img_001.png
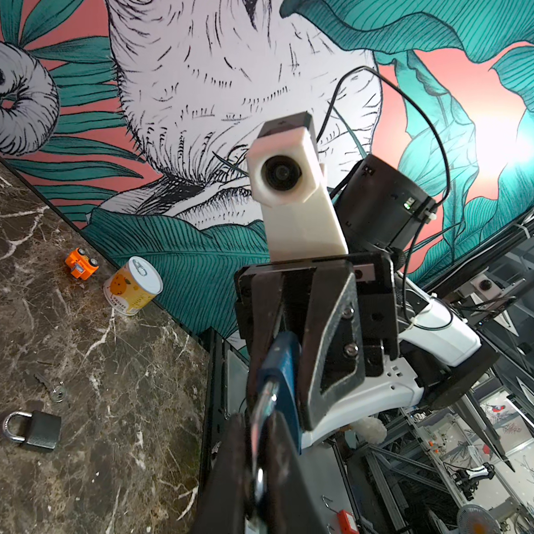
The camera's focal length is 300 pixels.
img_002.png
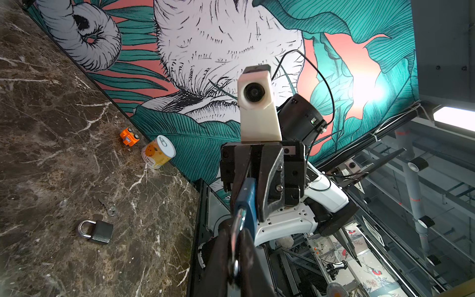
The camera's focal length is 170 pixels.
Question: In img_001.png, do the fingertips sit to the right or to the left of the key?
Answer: Right.

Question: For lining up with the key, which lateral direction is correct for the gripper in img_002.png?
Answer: Left.

